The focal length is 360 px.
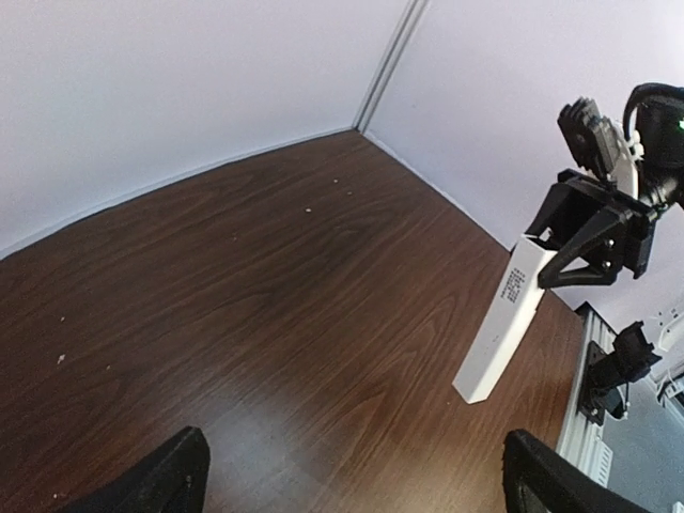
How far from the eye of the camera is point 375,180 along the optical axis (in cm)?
70.7

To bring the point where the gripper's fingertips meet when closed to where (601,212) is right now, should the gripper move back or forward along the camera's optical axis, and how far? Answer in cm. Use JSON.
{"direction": "forward", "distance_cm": 12.6}

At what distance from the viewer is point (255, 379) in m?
0.36

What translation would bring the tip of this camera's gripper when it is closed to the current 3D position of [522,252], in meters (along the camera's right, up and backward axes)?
(0.124, 0.064, -0.151)

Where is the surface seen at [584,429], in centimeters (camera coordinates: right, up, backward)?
(39.0, -27.1, -47.5)

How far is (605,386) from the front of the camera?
1.706ft

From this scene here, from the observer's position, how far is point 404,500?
0.33 metres

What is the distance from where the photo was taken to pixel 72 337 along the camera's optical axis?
0.30 m

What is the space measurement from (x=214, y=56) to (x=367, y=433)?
52.6 centimetres

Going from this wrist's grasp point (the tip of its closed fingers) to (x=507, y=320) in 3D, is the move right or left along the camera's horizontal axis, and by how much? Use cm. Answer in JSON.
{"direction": "right", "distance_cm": 11.8}

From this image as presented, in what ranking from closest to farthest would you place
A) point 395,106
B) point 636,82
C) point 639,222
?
point 639,222, point 636,82, point 395,106

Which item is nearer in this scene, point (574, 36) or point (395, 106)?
point (574, 36)

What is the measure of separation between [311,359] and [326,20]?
0.55 m

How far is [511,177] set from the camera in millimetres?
716

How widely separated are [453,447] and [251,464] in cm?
23.8

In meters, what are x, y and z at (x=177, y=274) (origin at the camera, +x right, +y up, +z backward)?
(-0.212, -0.008, -0.406)

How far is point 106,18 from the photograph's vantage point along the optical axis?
26.5 centimetres

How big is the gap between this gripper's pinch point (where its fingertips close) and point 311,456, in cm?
27.6

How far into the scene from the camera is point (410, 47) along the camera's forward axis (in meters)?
0.72

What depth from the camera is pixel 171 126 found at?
0.45 m

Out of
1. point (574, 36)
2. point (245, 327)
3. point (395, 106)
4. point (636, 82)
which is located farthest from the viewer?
point (395, 106)

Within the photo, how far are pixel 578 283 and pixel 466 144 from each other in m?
0.59

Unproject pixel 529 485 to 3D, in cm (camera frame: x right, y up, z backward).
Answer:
(4.6, -5.7, -7.4)

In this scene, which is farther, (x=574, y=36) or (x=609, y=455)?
(x=574, y=36)

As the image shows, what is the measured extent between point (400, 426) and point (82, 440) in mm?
338

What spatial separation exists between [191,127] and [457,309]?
500 mm
